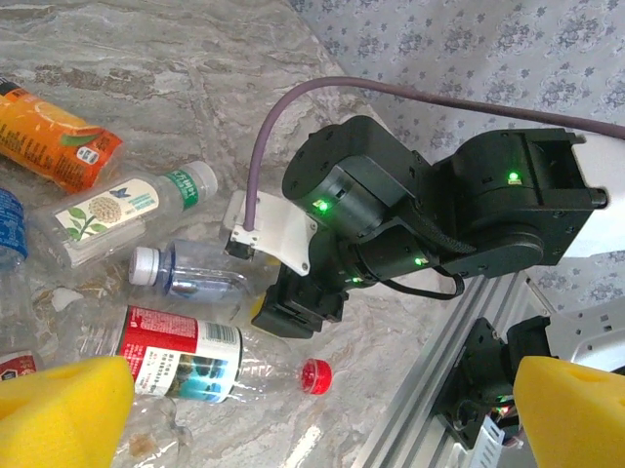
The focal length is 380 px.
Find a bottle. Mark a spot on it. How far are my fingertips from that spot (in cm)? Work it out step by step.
Where the fingertips would meet: pixel (322, 378), depth: about 9.3 cm
Bottle: pixel (74, 153), depth: about 30.7 cm
Forward = object depth - fingertip depth = 30.7 - 9.3 = 21.4 cm
Right of the fingertips: about -19.8 cm
Down from the fingertips: about -10.1 cm
Distance = sqrt(forward^2 + right^2 + down^2) = sqrt(21.4^2 + (-19.8)^2 + (-10.1)^2) = 30.9 cm
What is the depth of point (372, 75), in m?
0.766
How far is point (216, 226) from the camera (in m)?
0.417
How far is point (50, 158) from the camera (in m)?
0.304
